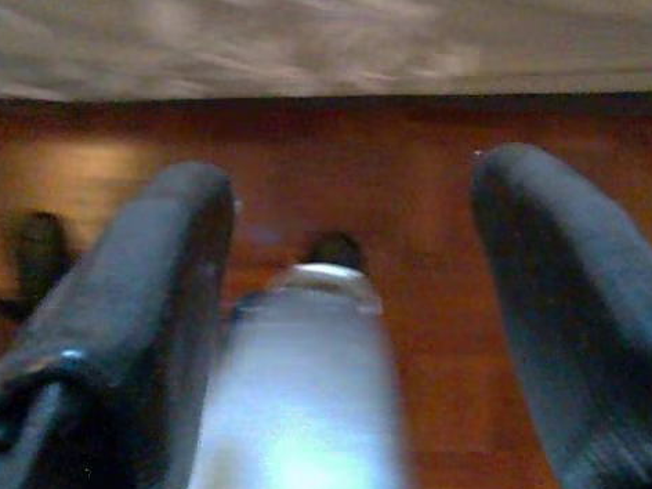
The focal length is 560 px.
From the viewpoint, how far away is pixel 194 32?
343 millimetres

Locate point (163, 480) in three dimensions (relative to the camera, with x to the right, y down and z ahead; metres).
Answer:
(-0.020, 0.029, 0.067)

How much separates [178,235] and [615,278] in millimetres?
51

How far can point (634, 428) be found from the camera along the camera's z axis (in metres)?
0.06

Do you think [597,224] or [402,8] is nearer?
[597,224]

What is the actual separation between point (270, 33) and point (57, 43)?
5.20 inches

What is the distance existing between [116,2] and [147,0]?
16 mm

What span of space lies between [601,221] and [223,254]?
56mm

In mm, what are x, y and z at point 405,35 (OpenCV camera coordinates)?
(51, -137, 359)

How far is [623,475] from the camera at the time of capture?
0.06 metres

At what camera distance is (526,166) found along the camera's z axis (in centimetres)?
8.1

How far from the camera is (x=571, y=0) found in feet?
1.02

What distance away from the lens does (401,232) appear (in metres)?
0.67

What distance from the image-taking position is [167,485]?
68 millimetres

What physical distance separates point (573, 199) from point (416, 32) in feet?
1.03

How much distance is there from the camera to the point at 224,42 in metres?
0.36

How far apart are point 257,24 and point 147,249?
0.998ft

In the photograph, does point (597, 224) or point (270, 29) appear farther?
point (270, 29)

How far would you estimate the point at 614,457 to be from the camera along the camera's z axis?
6.2cm

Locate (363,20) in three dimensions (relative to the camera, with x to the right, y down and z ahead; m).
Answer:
(0.023, -0.137, 0.336)
